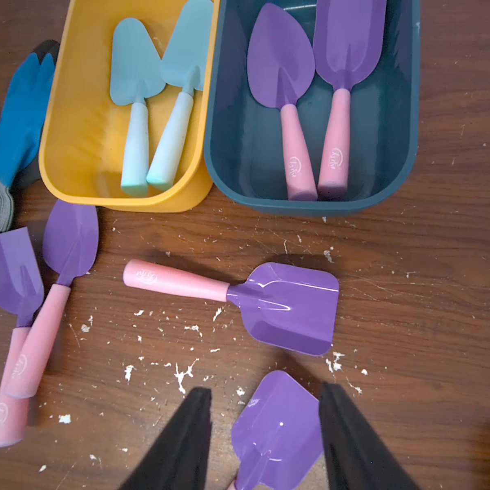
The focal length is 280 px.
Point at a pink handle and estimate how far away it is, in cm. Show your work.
Pixel: (149, 276)
Opposite edges: (123, 271), (226, 291)
Size in the image = √((226 − 123)² + (291 − 271)²) = 105 px
Real size ≈ 10.3 cm
Distance from the camera = focal length × real size ÷ size in the image = 280 × 10.3 ÷ 105 = 27.5 cm
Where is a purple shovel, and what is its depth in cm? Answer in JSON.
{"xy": [350, 21], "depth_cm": 27.6}
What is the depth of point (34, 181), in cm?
33.9
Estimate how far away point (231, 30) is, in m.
0.268
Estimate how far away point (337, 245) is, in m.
0.269
